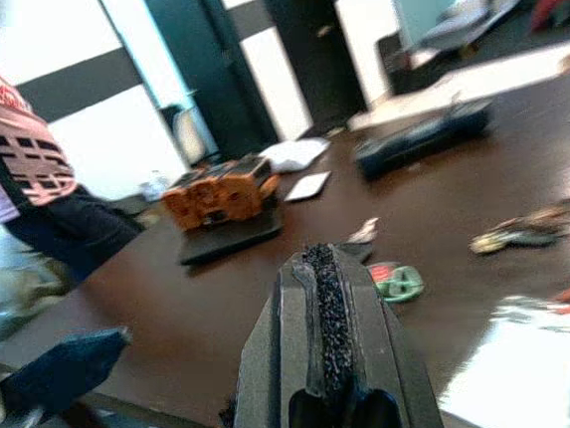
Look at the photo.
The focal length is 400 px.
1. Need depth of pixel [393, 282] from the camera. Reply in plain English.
It's about 379mm away.
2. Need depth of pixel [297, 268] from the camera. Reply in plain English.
It's about 99mm away.
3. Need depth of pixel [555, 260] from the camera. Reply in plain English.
It's about 330mm away.
